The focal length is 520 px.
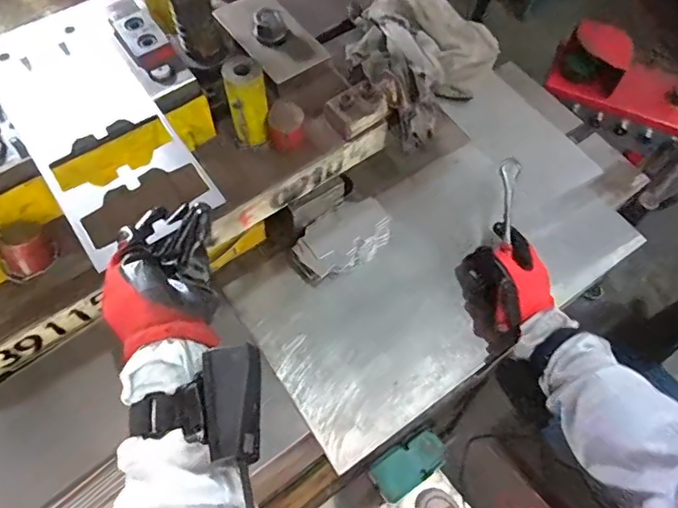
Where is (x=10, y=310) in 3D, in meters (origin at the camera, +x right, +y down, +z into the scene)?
(-0.312, 0.054, 0.504)

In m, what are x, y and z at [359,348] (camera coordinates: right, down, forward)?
(0.025, 0.114, 0.637)

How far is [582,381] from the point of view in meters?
0.498

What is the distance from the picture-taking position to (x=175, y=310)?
0.374 meters

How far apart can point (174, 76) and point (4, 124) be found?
0.538 feet

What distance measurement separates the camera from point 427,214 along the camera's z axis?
2.297ft

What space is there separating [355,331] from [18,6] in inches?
44.56

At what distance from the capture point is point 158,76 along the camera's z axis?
0.524 meters

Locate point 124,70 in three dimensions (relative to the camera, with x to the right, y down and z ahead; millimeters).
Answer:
(-218, -187, 531)

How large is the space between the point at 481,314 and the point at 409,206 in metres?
0.167

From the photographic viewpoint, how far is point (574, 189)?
746 mm

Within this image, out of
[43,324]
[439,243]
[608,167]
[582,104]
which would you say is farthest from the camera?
[582,104]

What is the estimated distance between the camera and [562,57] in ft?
3.938

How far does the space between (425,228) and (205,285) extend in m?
0.346

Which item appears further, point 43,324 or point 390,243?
point 390,243

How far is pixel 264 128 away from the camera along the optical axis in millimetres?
572

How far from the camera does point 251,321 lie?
0.635m

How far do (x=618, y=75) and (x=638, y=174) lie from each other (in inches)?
18.61

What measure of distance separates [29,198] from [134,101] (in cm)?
14.0

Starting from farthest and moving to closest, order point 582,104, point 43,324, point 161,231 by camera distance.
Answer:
point 582,104
point 43,324
point 161,231

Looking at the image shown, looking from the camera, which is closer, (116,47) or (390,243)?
(116,47)

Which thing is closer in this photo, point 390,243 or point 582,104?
point 390,243

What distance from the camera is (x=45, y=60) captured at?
53.6 centimetres
